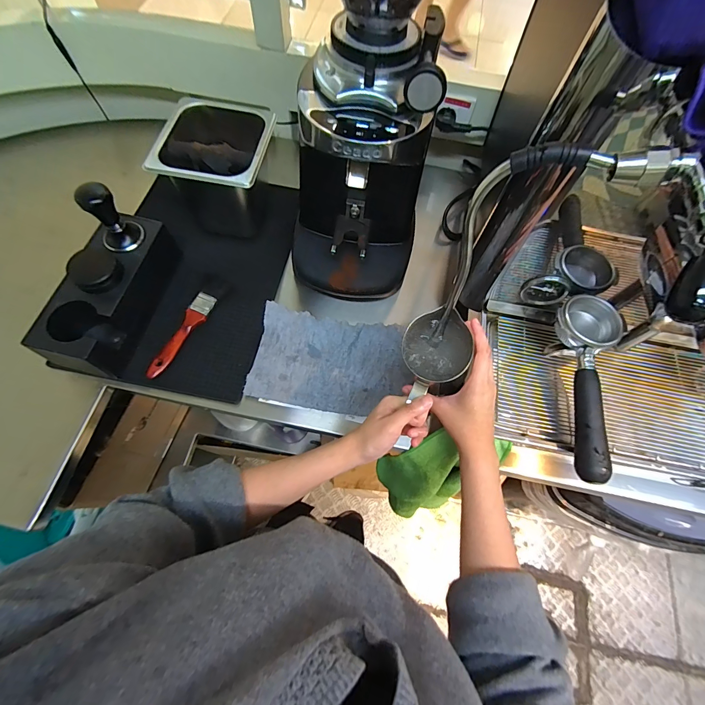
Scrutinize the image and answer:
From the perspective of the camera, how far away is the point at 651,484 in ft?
2.061

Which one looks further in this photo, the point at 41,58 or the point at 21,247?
the point at 21,247

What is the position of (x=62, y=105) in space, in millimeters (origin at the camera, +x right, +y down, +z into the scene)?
(-624, -532, 751)

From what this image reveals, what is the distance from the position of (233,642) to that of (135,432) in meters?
0.675

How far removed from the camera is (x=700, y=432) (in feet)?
1.512

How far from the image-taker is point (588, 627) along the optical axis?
1.118 m

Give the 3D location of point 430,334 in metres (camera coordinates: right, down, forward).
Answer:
(0.092, -0.021, 0.411)

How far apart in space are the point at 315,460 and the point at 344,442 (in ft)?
0.119

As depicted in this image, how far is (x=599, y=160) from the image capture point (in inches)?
9.61

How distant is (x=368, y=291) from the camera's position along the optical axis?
1.898ft

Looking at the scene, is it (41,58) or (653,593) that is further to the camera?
(653,593)

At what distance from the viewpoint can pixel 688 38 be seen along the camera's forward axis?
0.205m

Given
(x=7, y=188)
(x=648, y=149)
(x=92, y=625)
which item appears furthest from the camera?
(x=7, y=188)

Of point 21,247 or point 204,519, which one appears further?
point 21,247

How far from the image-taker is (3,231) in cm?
79.0

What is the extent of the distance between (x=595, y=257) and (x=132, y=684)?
0.561 m

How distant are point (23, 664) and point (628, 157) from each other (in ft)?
1.344

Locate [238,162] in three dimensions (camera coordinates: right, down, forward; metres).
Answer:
(-0.174, -0.291, 0.534)

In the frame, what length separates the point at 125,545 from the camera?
236mm

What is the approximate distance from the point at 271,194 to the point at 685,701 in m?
1.818

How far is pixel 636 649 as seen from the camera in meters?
1.093

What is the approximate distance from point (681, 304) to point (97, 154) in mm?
1120

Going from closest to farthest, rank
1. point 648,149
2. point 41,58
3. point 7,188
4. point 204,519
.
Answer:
point 648,149 < point 204,519 < point 41,58 < point 7,188
